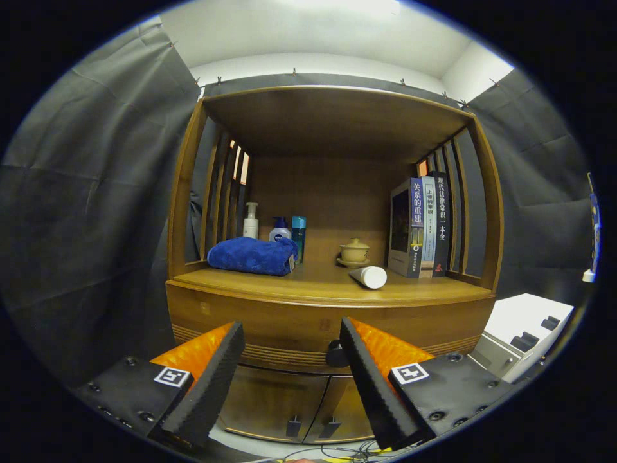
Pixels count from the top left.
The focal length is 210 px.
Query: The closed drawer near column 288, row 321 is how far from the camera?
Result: roughly 241 mm
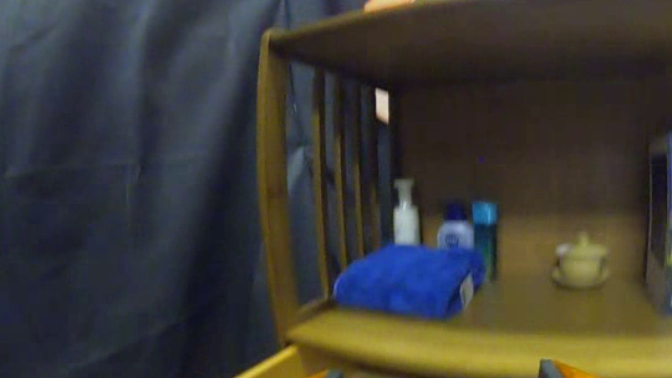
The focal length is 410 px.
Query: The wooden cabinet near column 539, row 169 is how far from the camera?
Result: roughly 624 mm
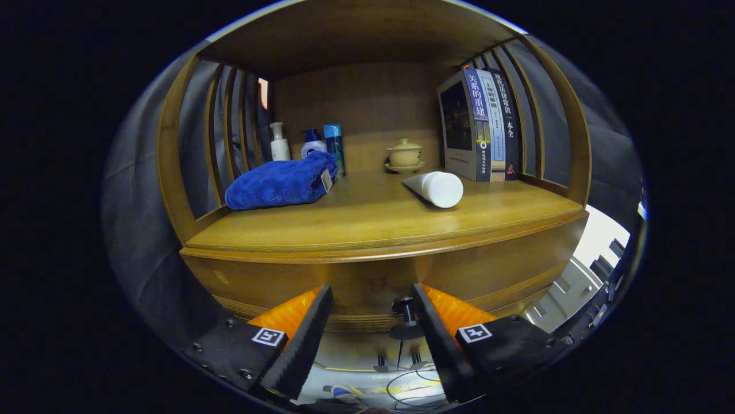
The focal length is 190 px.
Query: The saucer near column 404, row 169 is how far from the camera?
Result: roughly 382 mm
